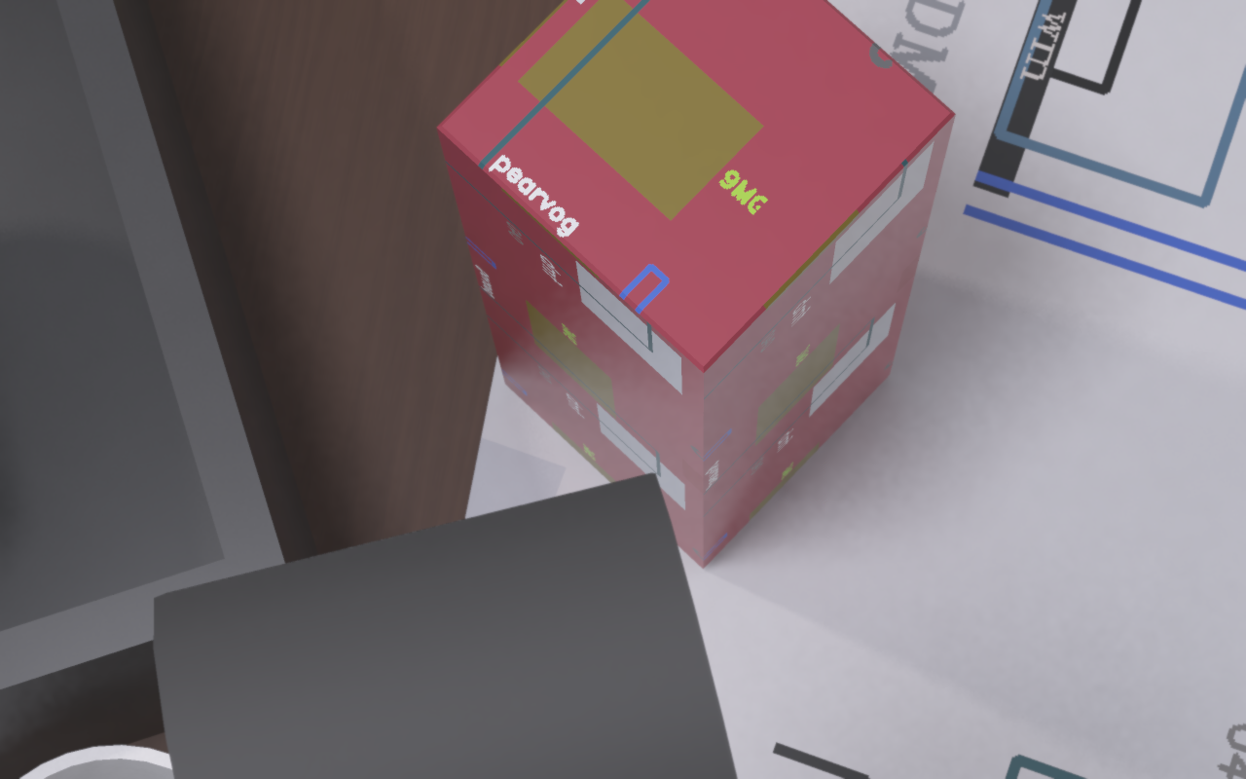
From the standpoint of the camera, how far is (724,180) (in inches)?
23.54

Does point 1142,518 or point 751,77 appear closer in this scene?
point 751,77

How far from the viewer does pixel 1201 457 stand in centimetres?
80.6

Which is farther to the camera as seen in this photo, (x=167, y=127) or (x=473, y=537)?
(x=167, y=127)

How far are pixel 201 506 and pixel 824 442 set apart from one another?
159 millimetres

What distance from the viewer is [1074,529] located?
80.2 cm

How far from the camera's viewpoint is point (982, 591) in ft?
2.62

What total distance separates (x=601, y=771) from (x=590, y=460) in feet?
1.44

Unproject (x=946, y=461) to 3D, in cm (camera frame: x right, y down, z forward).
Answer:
(8.3, 1.8, 80.7)

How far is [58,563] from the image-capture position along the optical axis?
80.4 centimetres

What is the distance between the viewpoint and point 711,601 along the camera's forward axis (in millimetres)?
801

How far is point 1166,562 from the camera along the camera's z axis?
0.80 meters

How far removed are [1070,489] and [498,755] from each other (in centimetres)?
46.0

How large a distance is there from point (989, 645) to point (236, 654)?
44.8 cm

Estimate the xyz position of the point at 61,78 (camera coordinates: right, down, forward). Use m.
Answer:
(-0.148, -0.082, 0.833)

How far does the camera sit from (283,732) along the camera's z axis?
365mm

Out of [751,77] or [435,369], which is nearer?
[751,77]
